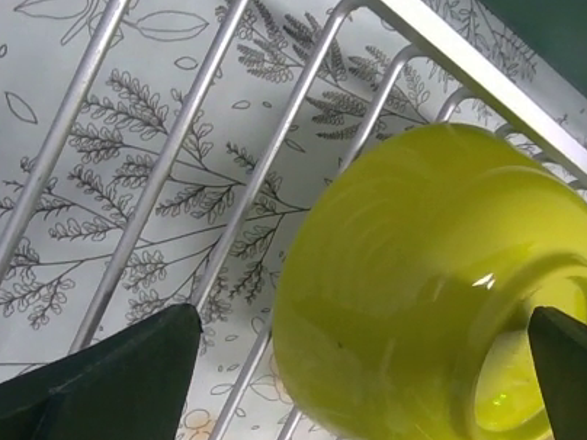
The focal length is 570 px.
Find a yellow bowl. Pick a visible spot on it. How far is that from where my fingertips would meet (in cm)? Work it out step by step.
Where the fingertips would meet: at (362, 318), depth: about 14.9 cm
Yellow bowl: at (423, 262), depth: about 13.5 cm
Forward = object depth - fingertip depth = 13.5 - 14.9 = -1.4 cm
Right of the fingertips: about 1.5 cm
Down from the fingertips: about -1.5 cm
Straight-line distance = sqrt(forward^2 + right^2 + down^2) = sqrt((-1.4)^2 + 1.5^2 + (-1.5)^2) = 2.5 cm
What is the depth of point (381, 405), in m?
0.14
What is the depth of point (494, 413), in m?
0.15
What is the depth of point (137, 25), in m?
0.16
